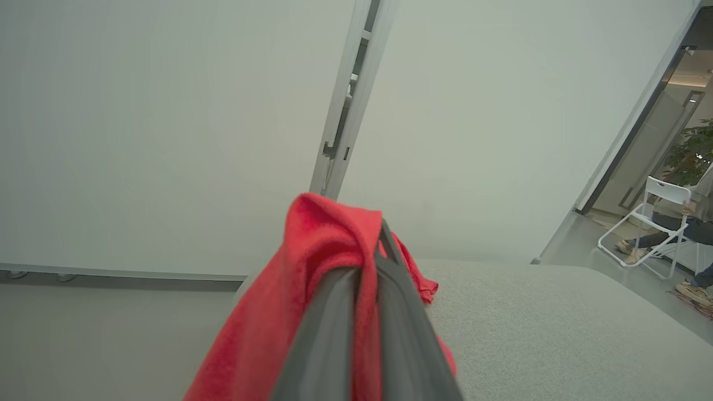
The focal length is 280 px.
If you measured straight from the point at (460, 322) to the point at (423, 157) with a ruler, what would you get, in cm?
Answer: 47.3 centimeters
What's the depth to the point at (150, 98), in cm?
Answer: 52.6 centimeters
Depth reading at the point at (158, 377), in cm?
Answer: 53.9 centimeters
Between the point at (138, 231) and the point at (158, 377), how far is it, in cm?
Answer: 32.2 centimeters
Does the point at (138, 231) appear closer to the camera than the point at (605, 361) in this picture?
Answer: No
